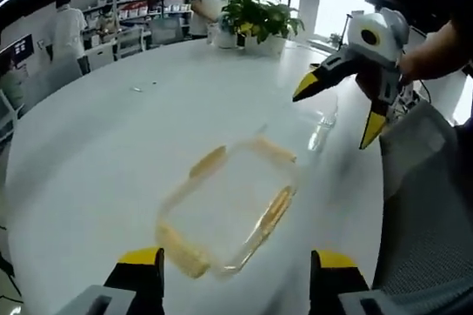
**What is the Euclidean distance between the potted plant at 265,23 and the container at 219,216?**
806 mm.

**What's the minimum gripper opening that fits around the container at 219,216?**
111 mm.

**Depth estimate for the potted plant at 265,23, please.**
624 mm.

**Looking at this photo, what's the depth of the container at 219,216?**
196 mm.

